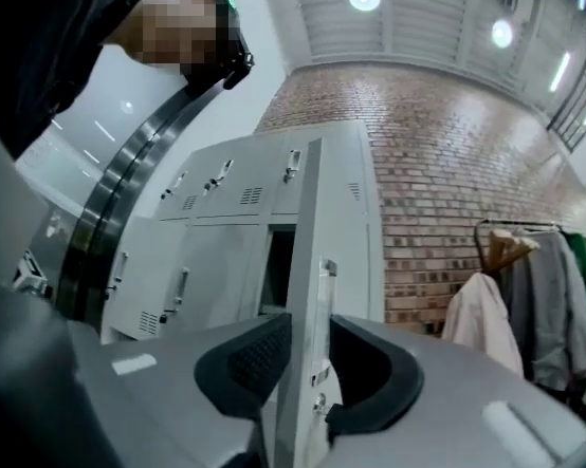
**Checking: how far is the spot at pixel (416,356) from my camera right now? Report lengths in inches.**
1.7 inches.

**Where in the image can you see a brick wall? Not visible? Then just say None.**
(438,175)

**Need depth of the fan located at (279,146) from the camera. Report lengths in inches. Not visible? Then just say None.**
None

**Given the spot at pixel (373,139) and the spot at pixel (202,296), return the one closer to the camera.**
The spot at pixel (202,296).

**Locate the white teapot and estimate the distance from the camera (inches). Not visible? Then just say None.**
None

